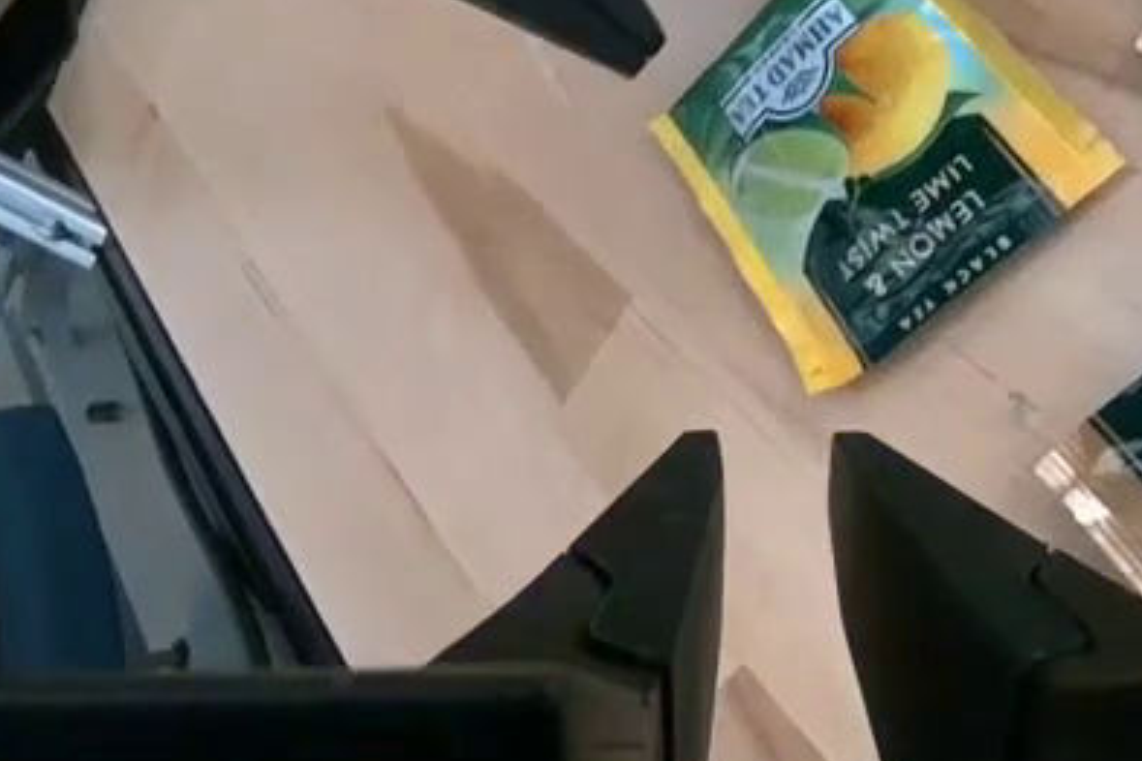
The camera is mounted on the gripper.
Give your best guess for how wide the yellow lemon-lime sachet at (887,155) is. 6.4 centimeters
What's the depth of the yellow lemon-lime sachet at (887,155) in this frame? 17.1 centimeters
